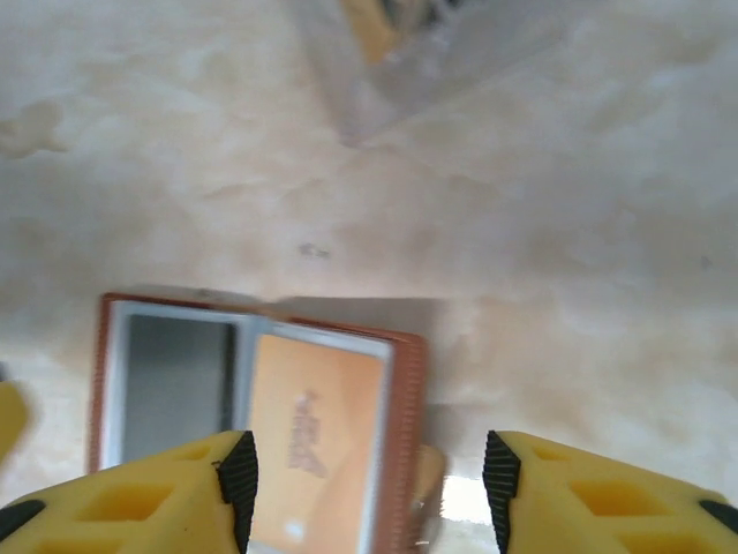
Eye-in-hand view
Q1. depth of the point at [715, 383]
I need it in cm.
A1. Around 16.4 centimetres

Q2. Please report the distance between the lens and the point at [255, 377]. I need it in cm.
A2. Around 18.5 centimetres

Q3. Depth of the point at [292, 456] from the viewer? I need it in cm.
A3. Around 17.9 centimetres

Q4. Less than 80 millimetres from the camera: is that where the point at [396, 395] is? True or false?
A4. False

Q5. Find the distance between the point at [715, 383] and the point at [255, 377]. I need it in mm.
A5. Around 175 millimetres

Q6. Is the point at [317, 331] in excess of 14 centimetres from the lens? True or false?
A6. True

